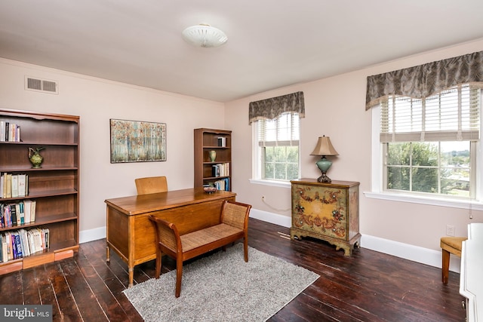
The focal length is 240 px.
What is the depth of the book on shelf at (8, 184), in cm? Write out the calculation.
Edges: (9, 174), (7, 198)
Actual size ≈ 26.2 cm
Apparent size = sqrt((9 - 7)^2 + (198 - 174)^2) = 24 px
Distance = focal length * actual size / apparent size = 240 * 26.2 / 24 = 262.0 cm
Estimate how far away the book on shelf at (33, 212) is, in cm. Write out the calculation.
Edges: (33, 200), (32, 222)
Actual size ≈ 24.8 cm
Apparent size = sqrt((33 - 32)^2 + (222 - 200)^2) = 22 px
Distance = focal length * actual size / apparent size = 240 * 24.8 / 22 = 270.5 cm
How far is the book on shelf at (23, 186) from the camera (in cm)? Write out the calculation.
Edges: (22, 174), (23, 196)
Actual size ≈ 24.9 cm
Apparent size = sqrt((23 - 22)^2 + (196 - 174)^2) = 22 px
Distance = focal length * actual size / apparent size = 240 * 24.9 / 22 = 271.6 cm
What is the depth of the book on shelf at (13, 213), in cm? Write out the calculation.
Edges: (12, 204), (13, 225)
Actual size ≈ 23.2 cm
Apparent size = sqrt((13 - 12)^2 + (225 - 204)^2) = 21 px
Distance = focal length * actual size / apparent size = 240 * 23.2 / 21 = 265.1 cm
